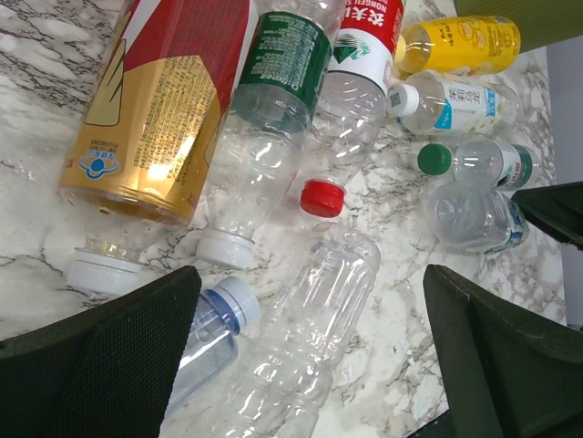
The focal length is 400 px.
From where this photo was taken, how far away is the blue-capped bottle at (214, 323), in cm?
22.8 cm

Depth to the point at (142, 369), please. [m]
0.108 m

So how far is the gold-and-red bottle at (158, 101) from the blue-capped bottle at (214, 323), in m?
0.121 m

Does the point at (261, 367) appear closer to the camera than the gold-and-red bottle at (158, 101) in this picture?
no

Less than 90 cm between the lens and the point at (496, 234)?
yes

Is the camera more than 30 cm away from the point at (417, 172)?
yes

